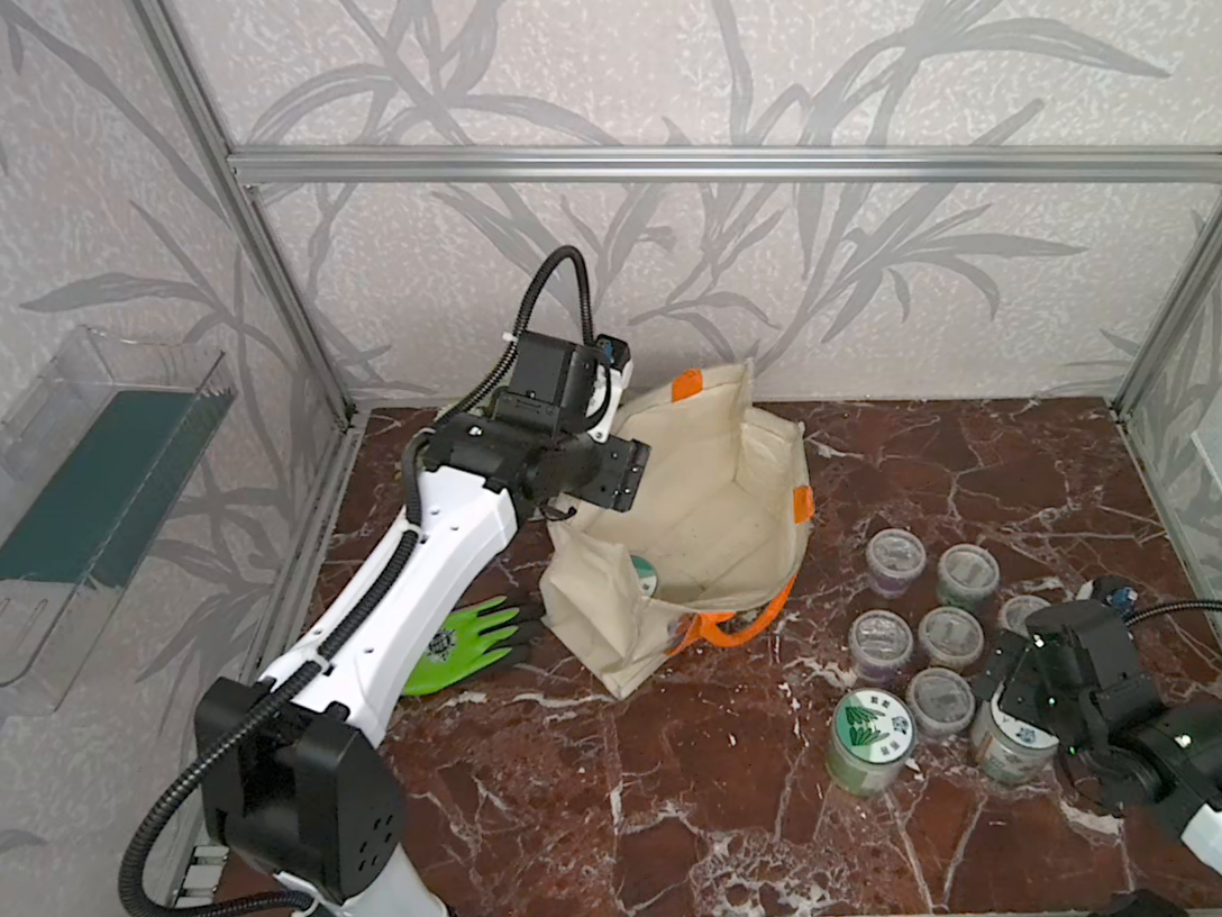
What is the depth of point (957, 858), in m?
0.833
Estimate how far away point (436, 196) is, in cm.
100.9
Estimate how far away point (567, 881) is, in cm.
81.9
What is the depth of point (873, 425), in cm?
122.0
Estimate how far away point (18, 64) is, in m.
0.693
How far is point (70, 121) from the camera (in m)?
0.754
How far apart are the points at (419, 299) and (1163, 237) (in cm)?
98.7
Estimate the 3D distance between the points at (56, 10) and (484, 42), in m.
0.375
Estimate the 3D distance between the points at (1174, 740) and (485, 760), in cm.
66.0
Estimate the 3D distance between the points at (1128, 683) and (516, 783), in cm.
60.5
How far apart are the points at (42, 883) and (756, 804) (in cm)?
65.2
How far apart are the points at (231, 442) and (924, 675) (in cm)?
86.6
